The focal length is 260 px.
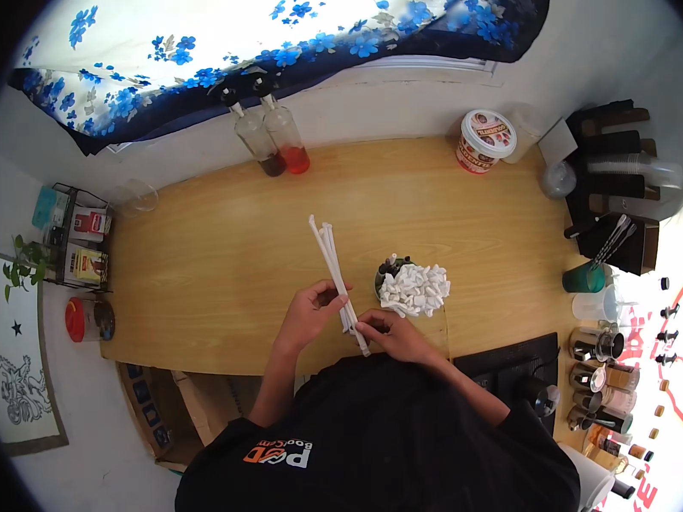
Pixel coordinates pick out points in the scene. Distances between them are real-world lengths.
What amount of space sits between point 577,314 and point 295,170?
0.839m

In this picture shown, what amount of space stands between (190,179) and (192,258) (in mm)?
251

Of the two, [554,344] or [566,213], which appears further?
[566,213]

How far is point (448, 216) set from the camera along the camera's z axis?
583mm

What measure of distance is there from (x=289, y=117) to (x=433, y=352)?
0.505 m

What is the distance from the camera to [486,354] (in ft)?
1.613

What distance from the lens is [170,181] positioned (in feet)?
2.200

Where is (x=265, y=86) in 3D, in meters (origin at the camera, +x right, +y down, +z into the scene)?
(-0.137, -0.291, 0.367)

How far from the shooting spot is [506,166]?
1.906 feet

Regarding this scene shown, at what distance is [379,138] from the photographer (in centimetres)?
64.0

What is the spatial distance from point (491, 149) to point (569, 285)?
396 mm

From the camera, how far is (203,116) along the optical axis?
0.422m

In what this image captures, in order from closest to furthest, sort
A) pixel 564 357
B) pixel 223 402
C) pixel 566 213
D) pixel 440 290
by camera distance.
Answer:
pixel 440 290 → pixel 564 357 → pixel 566 213 → pixel 223 402

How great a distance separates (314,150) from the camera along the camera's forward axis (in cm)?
66.1

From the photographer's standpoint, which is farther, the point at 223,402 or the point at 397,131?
the point at 223,402

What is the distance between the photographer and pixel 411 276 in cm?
31.4

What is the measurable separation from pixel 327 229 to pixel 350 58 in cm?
36.8

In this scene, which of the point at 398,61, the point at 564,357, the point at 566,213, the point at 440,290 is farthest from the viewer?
the point at 566,213

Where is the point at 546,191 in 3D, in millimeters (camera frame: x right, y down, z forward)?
(568, -191, 552)

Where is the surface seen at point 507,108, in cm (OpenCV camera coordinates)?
(38.6, -36.2, 45.9)

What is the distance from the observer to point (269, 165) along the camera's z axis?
0.607 metres

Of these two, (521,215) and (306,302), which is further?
(521,215)

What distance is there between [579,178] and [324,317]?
2.395 ft
